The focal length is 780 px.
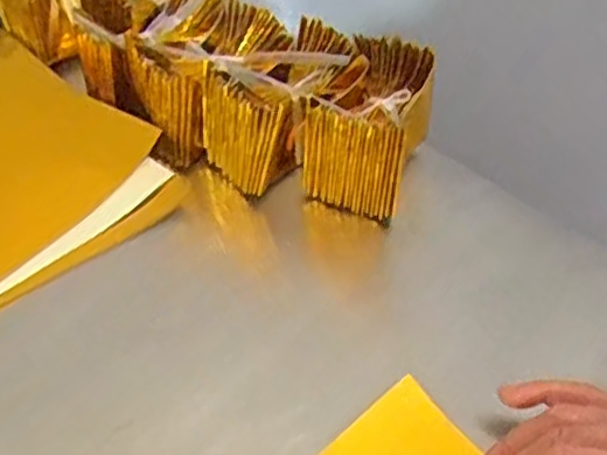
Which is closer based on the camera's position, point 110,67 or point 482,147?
point 110,67

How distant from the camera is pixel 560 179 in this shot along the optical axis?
89.0cm

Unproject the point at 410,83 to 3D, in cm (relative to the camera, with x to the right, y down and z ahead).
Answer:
(7.3, -9.8, 52.4)

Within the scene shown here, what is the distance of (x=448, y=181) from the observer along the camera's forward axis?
519mm

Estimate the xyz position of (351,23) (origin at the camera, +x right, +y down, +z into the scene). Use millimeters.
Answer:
(60, -252, 958)

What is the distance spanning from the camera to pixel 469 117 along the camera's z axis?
36.61 inches

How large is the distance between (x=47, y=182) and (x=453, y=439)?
440 millimetres

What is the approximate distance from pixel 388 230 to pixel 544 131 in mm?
419

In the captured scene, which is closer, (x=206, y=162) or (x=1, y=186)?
(x=206, y=162)

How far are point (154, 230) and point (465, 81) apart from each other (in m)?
0.510

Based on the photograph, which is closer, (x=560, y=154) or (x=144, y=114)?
(x=144, y=114)

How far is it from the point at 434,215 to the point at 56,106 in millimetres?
343

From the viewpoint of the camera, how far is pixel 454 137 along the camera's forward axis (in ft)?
3.212

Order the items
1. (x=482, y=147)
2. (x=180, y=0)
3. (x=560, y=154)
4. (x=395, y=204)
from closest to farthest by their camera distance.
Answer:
(x=395, y=204)
(x=180, y=0)
(x=560, y=154)
(x=482, y=147)

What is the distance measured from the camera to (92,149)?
67.5 cm

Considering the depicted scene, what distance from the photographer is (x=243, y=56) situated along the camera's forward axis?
0.532 meters

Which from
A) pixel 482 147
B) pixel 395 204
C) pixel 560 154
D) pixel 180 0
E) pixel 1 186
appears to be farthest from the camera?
pixel 482 147

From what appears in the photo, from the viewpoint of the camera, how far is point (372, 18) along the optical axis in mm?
927

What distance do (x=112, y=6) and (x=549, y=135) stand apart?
51.0 cm

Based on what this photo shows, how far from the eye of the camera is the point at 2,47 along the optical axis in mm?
637

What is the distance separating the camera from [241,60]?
1.745ft

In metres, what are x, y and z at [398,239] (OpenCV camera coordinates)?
(0.063, 0.008, 0.511)

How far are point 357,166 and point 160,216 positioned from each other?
138mm
